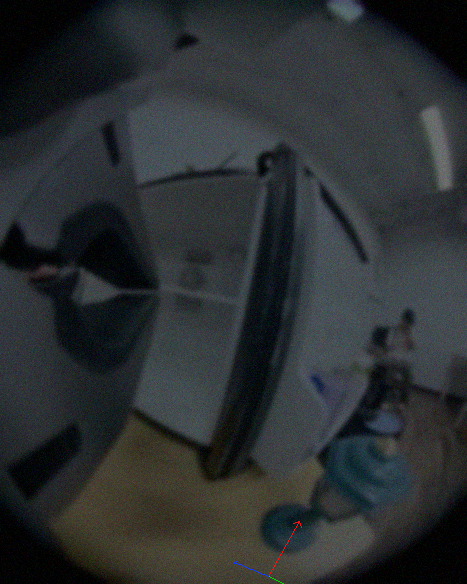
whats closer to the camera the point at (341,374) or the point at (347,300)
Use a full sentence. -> In this photo, of the point at (341,374) and the point at (347,300), the one closer to the camera is the point at (341,374).
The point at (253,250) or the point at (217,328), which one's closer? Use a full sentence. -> Of the point at (217,328) and the point at (253,250), the camera is closer to the point at (253,250).
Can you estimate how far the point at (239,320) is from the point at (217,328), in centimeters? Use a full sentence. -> The estimated distance from the point at (239,320) to the point at (217,328) is 23.2 centimeters.
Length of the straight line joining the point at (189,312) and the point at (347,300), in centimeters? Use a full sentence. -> The distance from the point at (189,312) to the point at (347,300) is 38.3 centimeters.
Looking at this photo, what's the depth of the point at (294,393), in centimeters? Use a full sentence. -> The estimated depth of the point at (294,393) from the camera is 9.7 centimeters.
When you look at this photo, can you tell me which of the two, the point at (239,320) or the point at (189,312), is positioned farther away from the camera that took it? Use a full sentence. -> Of the two, the point at (239,320) and the point at (189,312), the farther is the point at (189,312).
